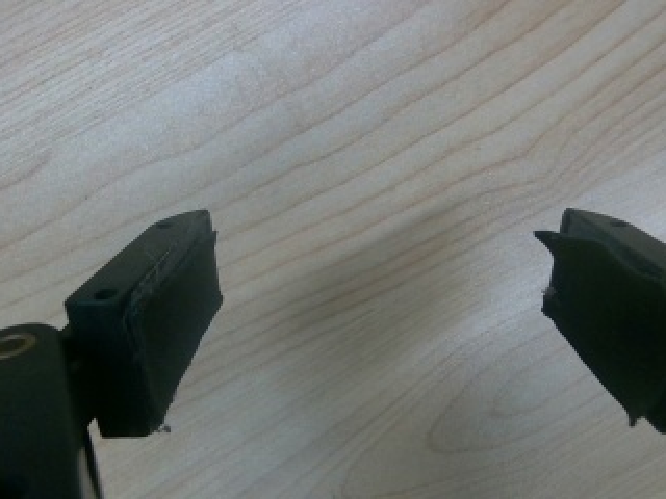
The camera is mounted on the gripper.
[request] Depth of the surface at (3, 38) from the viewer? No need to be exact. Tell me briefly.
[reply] Estimated at 5 inches.
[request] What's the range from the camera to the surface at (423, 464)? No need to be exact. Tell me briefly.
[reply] About 5 inches from the camera.
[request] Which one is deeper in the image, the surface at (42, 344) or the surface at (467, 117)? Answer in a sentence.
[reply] The farther one is the surface at (467, 117).
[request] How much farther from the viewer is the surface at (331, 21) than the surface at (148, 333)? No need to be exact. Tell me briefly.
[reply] Close to 2 inches.
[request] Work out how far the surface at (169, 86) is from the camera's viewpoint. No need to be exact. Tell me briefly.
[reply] Close to 5 inches.
